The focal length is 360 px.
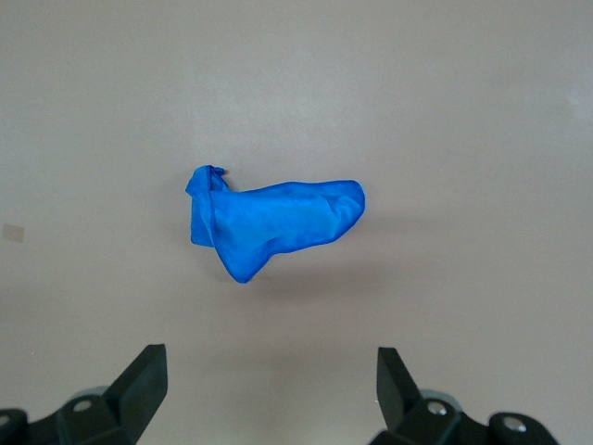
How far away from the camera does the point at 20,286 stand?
54.7 centimetres

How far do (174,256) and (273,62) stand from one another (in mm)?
320

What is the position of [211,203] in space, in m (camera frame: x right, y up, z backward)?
(-0.119, 0.028, -0.492)

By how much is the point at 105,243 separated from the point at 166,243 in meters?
0.092

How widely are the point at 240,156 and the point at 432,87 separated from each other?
0.966 feet

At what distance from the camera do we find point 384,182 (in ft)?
1.758

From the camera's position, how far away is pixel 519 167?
21.04 inches

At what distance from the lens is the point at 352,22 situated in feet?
1.628

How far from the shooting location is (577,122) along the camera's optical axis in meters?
0.526

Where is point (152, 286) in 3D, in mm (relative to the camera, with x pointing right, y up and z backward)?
(-227, -96, -553)

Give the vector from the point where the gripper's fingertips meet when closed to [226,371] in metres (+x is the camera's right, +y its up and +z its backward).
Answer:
(-0.106, -0.179, -0.414)

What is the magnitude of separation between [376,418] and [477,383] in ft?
0.583

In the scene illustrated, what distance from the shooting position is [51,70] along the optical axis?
1.634ft

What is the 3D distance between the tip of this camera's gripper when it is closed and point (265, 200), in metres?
0.361

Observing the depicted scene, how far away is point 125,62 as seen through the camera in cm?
49.8

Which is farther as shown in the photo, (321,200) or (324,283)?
(324,283)

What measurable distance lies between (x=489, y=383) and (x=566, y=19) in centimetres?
56.3

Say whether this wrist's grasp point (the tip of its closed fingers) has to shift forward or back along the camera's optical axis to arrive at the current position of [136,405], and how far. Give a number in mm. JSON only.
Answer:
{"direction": "back", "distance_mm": 42}

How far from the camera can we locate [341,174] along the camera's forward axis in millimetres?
534

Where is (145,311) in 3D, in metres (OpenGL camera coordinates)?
(-0.241, -0.138, -0.559)

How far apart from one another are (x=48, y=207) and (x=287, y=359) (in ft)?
1.419

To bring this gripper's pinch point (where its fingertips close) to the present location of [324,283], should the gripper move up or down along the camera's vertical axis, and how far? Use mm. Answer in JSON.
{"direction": "down", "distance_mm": 33}

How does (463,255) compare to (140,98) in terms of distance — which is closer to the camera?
(140,98)

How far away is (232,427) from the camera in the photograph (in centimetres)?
59.5

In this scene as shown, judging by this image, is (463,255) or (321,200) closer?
(321,200)
